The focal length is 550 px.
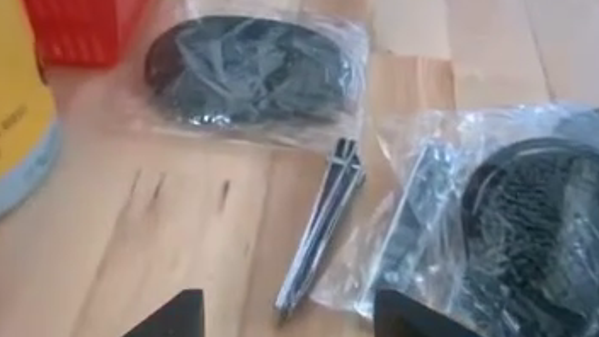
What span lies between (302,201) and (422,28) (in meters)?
0.140

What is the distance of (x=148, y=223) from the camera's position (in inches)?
7.94

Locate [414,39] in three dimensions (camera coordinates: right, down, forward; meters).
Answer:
(0.058, -0.065, 0.296)

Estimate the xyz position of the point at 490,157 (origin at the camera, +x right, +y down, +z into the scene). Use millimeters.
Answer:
(71, -4, 215)

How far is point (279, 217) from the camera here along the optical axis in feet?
0.683

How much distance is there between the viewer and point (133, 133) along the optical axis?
0.235 metres

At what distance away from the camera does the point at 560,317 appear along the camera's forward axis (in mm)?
171

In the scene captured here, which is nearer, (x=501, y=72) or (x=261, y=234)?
(x=261, y=234)

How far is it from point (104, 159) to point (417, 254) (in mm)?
129

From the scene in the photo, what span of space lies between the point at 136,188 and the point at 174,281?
0.155ft

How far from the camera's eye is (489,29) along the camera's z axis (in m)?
0.306

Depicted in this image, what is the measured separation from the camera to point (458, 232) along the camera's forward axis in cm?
19.6

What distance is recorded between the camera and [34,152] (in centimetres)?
20.6

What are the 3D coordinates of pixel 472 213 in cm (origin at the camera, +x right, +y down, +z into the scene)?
(6.0, 1.6, 19.8)

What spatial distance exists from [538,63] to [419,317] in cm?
23.1

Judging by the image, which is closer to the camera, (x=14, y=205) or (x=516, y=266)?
(x=516, y=266)

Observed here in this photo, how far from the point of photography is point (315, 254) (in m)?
0.196

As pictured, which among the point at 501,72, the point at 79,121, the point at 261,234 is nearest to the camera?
the point at 261,234

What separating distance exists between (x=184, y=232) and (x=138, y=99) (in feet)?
0.267

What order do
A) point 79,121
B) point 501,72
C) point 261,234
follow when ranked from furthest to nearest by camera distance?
point 501,72
point 79,121
point 261,234

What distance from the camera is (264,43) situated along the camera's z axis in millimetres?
272

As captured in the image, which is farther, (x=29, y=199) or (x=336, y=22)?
(x=336, y=22)

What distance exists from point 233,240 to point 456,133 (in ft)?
0.347
